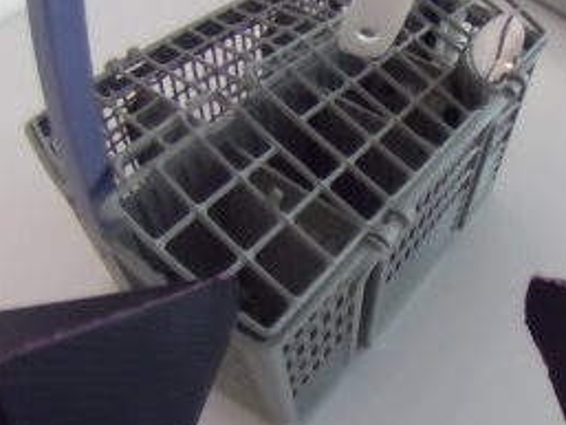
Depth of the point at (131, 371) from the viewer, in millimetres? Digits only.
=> 70
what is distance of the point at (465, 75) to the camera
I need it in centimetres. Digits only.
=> 19.8
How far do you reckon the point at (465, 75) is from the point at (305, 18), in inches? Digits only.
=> 3.4
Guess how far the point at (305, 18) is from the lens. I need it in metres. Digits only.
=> 0.234
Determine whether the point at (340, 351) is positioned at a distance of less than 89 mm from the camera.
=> Nope
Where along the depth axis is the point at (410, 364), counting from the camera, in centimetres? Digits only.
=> 24.2
